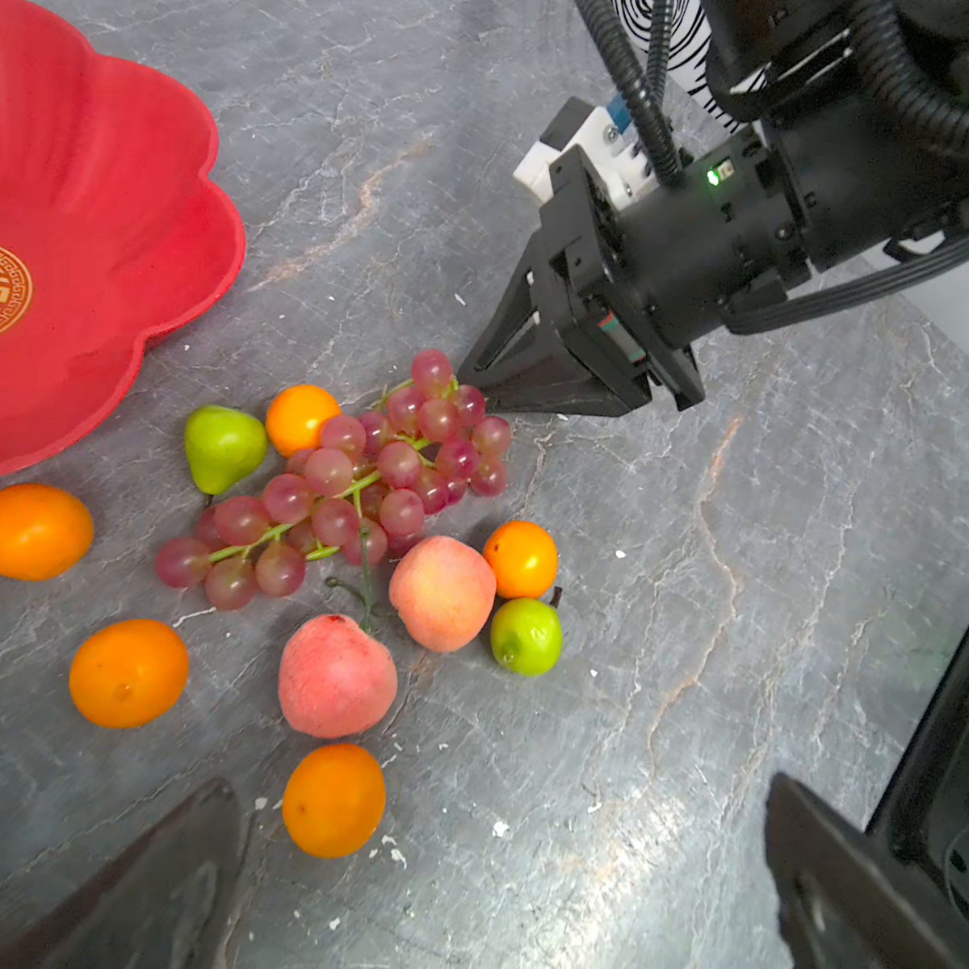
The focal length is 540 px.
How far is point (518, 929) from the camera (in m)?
0.196
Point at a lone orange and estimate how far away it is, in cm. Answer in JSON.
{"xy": [334, 802], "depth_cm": 17.3}
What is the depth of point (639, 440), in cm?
30.6
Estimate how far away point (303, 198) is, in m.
0.318
